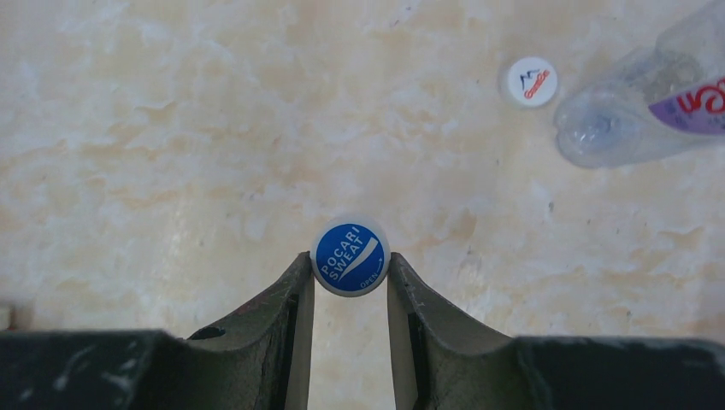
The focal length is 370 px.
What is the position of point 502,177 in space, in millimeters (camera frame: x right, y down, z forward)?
(90, -20, 238)

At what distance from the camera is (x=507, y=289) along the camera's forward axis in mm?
236

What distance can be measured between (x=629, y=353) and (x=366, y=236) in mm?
108

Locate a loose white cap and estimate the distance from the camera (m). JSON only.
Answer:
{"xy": [528, 81], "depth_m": 0.226}

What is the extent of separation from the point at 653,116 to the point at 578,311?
132 mm

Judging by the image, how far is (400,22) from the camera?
242mm

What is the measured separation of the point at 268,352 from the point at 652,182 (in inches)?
10.65

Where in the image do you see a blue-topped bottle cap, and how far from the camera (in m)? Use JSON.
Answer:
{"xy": [350, 256], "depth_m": 0.138}

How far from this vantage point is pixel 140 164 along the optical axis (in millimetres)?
244

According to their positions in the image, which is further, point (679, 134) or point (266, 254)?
point (266, 254)

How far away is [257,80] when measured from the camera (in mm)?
244

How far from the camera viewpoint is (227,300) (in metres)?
0.240

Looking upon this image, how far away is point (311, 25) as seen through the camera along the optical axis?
0.244 metres

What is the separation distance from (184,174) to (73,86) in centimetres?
9.8

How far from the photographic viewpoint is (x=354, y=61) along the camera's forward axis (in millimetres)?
242

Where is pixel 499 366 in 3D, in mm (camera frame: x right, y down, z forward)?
(13, 16, 36)

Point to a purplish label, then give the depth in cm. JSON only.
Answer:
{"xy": [694, 113], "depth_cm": 13.9}

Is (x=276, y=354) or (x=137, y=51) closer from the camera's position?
(x=276, y=354)

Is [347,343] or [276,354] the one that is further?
[347,343]

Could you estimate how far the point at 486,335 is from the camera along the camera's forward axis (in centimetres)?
7.1
